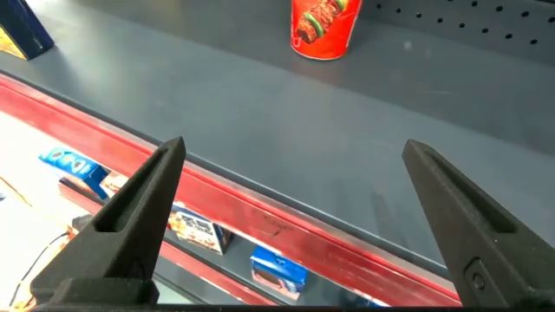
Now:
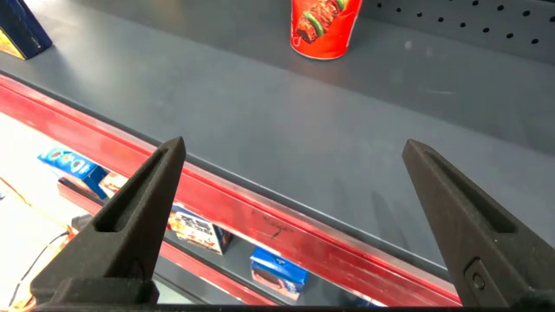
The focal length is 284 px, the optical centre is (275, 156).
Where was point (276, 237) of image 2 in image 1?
[276, 236]
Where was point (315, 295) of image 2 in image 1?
[315, 295]
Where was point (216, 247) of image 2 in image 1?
[216, 247]
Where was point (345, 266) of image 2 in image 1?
[345, 265]
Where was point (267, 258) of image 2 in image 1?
[267, 258]
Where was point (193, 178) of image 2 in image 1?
[195, 177]
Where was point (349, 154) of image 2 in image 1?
[349, 154]
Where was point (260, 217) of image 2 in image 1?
[261, 216]
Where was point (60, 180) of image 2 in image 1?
[61, 180]
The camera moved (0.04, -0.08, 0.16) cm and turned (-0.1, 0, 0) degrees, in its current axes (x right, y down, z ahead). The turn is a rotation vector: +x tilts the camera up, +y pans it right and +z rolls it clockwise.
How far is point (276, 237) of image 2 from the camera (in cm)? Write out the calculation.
Match in image 1: (276, 236)
Lens distortion: small
Corrected for the turn = (276, 236) rotated by (0.1, 0, 0) degrees = (276, 235)
Disparity in y = 235 - 237 = -2 px, too small to triangulate
Estimated depth: about 23.0 cm
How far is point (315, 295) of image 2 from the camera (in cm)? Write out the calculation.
Match in image 1: (315, 295)
Lens distortion: small
Corrected for the turn = (315, 295) rotated by (0.1, 0, 0) degrees = (315, 294)
Disparity in y = 294 - 295 = -1 px, too small to triangulate
Estimated depth: about 50.6 cm
